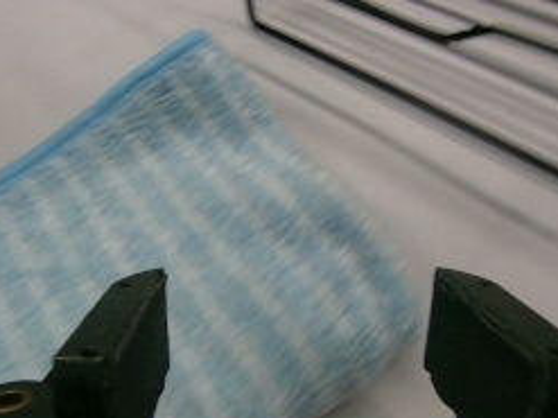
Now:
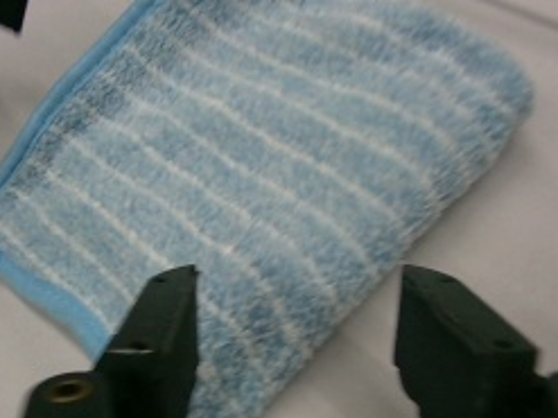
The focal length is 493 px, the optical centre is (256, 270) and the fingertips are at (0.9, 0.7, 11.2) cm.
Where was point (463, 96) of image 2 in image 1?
[351, 307]
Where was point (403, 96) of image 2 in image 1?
[288, 296]
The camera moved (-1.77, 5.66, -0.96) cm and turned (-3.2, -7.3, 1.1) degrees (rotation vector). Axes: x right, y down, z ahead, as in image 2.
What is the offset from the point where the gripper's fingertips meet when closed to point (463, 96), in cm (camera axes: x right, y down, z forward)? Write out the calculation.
In image 1: (351, 307)
Lens distortion: small
With the camera's turn undone = (351, 307) rotated by (3.2, 7.3, -1.1) degrees = (418, 278)
Shift in y = 278 − 96 = 182 px
Pixels from centre = 278 − 270 = 8 px
Depth = (focal length × move down − pixels from centre × move ahead) / shift = (493 × 5.66 − 8 × (-0.96)) / 182 = (2790.38 − (-7.68)) / 182 = 2798.06 / 182 = 15.4 cm
Right of the camera = (x − centre x) × depth / focal length = (463 − 256) × 15.4 / 493 = 6.5 cm
Down from the camera = (y − centre y) × depth / focal length = (96 − 270) × 15.4 / 493 = -5.4 cm
Offset = (right, down, depth) − fingertips = (6.5, -5.4, 15.4) − (0.9, 0.7, 11.2) = (5.6, -6.1, 4.2) cm
Between the fingers? no
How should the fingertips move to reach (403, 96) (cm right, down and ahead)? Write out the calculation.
In image 1: (288, 296)
Lens distortion: small
With the camera's turn undone = (288, 296) rotated by (3.2, 7.3, -1.1) degrees = (352, 267)
Shift in y = 267 − 96 = 171 px
Pixels from centre = 267 − 270 = -3 px
Depth = (focal length × move down − pixels from centre × move ahead) / shift = (493 × 5.66 − (-3) × (-0.96)) / 171 = (2790.38 − 2.88) / 171 = 2787.5 / 171 = 16.3 cm
Right of the camera = (x − centre x) × depth / focal length = (403 − 256) × 16.3 / 493 = 4.9 cm
Down from the camera = (y − centre y) × depth / focal length = (96 − 270) × 16.3 / 493 = -5.8 cm
Offset = (right, down, depth) − fingertips = (4.9, -5.8, 16.3) − (0.9, 0.7, 11.2) = (4.0, -6.5, 5.1) cm
Between the fingers? no
